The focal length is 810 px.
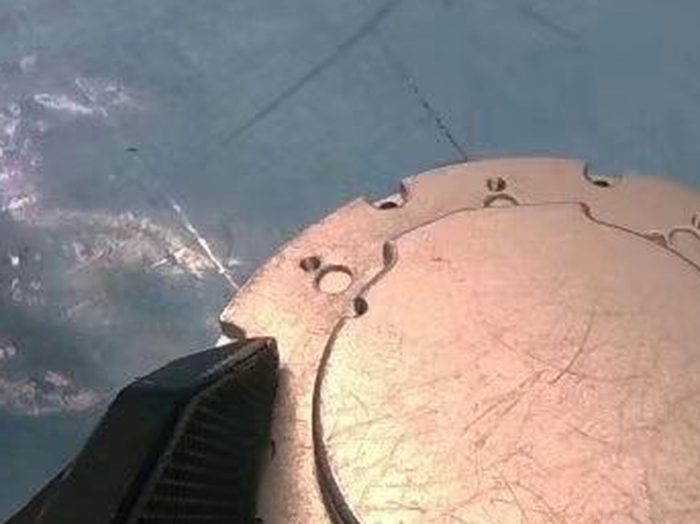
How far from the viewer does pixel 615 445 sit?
0.279 feet

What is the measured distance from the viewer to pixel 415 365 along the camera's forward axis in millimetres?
96

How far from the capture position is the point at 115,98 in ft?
0.696

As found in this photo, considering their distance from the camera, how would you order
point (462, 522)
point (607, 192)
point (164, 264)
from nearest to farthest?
point (462, 522) → point (607, 192) → point (164, 264)

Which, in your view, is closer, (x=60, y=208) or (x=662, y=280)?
(x=662, y=280)

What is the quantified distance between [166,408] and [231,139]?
0.127 metres

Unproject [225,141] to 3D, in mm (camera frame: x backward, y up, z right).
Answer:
(-197, 28, -29)

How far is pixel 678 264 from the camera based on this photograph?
0.099m

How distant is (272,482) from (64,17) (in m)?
0.187

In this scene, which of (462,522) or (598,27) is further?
(598,27)

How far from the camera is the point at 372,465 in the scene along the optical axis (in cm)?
8.7

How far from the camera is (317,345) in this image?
0.106m

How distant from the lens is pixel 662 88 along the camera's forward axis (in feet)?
0.620

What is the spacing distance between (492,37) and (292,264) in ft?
0.391

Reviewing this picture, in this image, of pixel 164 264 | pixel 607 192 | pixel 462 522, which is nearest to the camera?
pixel 462 522

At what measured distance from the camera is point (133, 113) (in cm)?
20.8

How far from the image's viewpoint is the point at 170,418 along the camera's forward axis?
0.252ft

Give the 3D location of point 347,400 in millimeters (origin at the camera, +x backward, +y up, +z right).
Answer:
(-94, -16, 0)

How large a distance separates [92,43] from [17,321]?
0.093 meters

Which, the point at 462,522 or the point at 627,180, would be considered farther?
the point at 627,180

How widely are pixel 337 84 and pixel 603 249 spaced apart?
11.7cm

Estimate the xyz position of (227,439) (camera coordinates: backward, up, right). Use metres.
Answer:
(-0.087, -0.019, -0.013)
